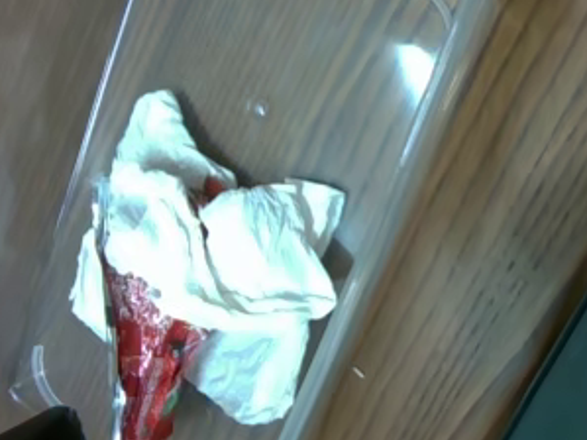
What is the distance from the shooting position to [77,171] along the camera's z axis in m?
0.340

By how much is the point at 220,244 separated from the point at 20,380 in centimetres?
17.6

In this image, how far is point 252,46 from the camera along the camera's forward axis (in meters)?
0.290

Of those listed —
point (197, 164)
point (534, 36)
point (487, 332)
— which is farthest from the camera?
point (197, 164)

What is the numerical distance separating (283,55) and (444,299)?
0.422 ft

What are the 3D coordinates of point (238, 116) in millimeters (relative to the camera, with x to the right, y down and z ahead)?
(-24, -47, 298)

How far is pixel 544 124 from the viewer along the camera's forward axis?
0.802 feet

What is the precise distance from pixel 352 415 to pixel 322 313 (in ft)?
0.216

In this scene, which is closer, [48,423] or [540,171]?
[48,423]

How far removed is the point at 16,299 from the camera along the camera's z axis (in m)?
0.355

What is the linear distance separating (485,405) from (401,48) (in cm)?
15.9

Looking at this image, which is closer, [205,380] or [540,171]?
[540,171]

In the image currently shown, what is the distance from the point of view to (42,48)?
0.290 meters

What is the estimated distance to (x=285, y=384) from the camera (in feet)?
0.876

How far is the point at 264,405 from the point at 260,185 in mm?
97

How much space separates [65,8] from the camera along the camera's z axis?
0.953ft

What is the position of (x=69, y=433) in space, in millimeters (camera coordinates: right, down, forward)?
(-32, 31, 98)

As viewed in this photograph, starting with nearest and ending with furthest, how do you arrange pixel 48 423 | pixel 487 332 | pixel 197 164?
1. pixel 48 423
2. pixel 487 332
3. pixel 197 164

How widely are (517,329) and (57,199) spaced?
0.236 metres

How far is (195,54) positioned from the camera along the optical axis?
30.2cm

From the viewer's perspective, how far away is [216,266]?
27.2 centimetres

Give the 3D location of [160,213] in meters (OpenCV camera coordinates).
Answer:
(-0.054, -0.003, 0.277)

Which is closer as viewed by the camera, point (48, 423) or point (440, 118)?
point (48, 423)
